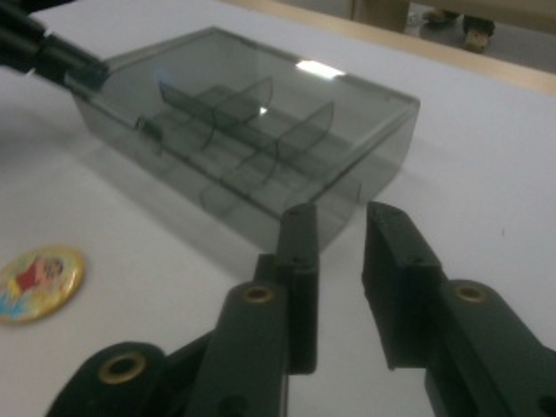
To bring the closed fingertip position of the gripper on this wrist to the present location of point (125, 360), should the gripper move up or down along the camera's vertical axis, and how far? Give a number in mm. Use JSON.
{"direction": "down", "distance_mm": 17}

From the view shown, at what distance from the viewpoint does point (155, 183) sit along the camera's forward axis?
248 millimetres

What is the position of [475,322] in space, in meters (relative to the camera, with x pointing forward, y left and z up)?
(0.058, -0.032, -0.018)

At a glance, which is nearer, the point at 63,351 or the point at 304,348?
the point at 304,348

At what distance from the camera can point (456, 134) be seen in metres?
0.276

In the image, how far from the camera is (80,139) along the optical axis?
288 mm

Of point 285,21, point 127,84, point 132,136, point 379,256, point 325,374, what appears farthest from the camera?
point 285,21

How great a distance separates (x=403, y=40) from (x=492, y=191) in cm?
29.7

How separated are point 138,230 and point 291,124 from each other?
0.434 feet

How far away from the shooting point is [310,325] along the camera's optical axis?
0.076 meters

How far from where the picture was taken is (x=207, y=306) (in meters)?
0.184

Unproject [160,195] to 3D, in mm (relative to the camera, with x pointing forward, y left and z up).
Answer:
(240, 72, 8)

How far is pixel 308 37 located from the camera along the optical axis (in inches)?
16.19

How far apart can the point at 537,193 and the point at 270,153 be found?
0.579ft

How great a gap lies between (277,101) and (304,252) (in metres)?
0.232

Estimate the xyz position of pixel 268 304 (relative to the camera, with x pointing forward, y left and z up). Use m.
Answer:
(0.067, 0.002, -0.017)

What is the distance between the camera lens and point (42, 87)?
34.6cm

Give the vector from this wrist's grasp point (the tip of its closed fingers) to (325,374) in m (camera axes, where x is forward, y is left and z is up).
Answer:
(0.047, -0.003, -0.064)

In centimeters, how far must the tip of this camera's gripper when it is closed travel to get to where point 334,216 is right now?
9.4

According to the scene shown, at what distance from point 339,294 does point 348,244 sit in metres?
0.032

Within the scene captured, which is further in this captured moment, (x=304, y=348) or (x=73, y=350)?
(x=73, y=350)

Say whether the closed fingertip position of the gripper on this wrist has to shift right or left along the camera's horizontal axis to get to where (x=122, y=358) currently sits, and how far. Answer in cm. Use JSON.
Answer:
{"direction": "left", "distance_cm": 4.1}

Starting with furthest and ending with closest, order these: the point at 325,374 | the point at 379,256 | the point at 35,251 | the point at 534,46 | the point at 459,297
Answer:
the point at 534,46 > the point at 35,251 > the point at 325,374 > the point at 379,256 > the point at 459,297

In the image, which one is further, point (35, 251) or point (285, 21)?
point (285, 21)

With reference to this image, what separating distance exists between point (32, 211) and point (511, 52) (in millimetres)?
2398

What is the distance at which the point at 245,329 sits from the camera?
2.40 inches

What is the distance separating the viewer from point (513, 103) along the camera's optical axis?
305 millimetres
